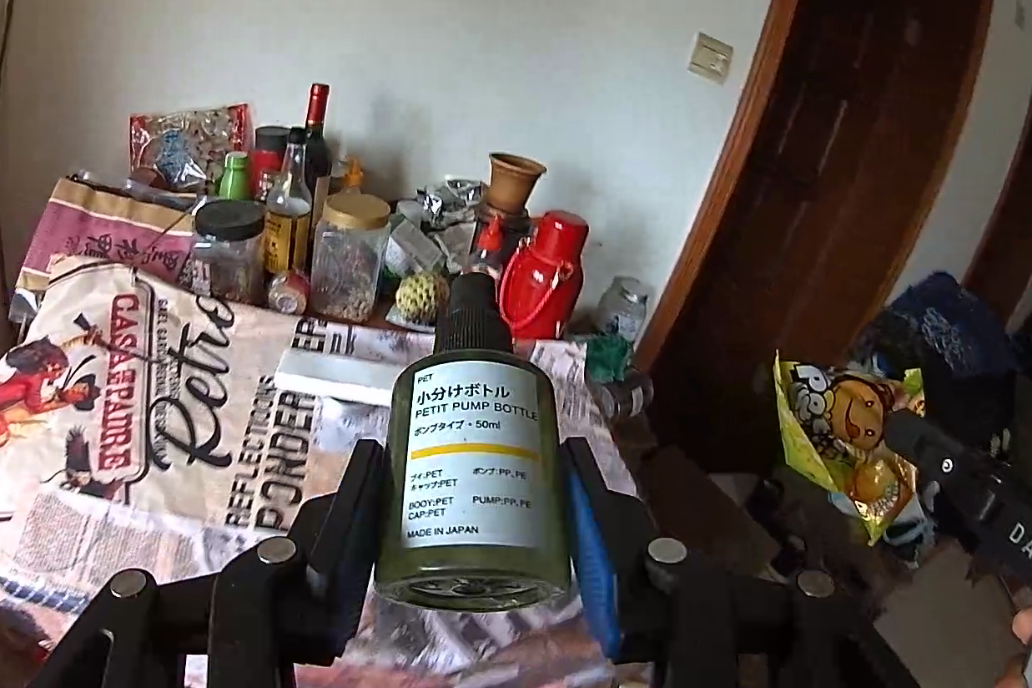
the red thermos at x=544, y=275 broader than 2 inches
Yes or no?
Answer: Yes.
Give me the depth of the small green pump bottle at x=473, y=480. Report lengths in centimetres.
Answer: I'd say 9.3 centimetres.
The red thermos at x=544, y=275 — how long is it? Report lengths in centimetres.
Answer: About 18.3 centimetres, I think.
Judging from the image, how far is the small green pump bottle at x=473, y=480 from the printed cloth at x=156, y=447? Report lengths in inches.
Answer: roughly 18.7 inches
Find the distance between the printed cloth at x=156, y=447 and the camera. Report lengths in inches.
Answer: It's 17.1 inches away.
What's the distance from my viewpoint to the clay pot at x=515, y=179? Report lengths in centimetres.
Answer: It's about 69.7 centimetres away.
